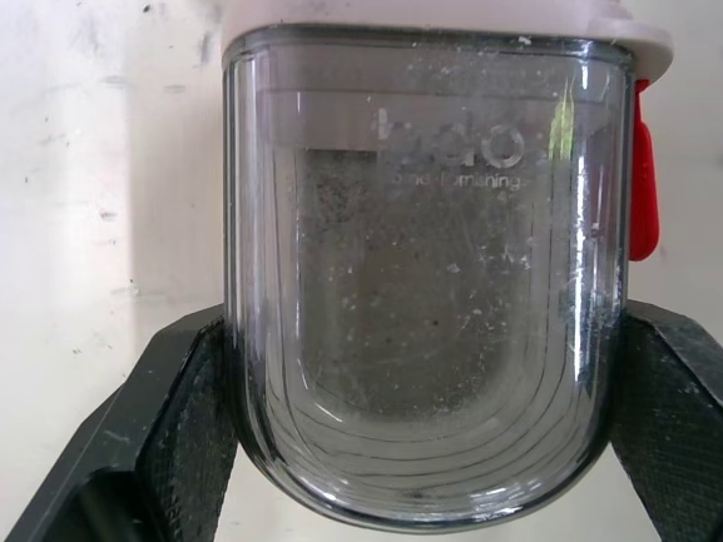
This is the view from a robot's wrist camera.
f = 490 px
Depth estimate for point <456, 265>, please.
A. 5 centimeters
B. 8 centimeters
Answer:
B
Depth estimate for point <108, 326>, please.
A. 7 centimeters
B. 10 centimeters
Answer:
B
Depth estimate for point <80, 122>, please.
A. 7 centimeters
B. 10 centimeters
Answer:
B
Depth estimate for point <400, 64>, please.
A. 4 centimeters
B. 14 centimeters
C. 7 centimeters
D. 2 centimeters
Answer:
C
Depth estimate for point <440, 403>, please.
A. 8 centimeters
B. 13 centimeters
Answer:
A
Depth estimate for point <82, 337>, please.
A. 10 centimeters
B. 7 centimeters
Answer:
A
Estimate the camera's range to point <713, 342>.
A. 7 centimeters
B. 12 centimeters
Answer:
A
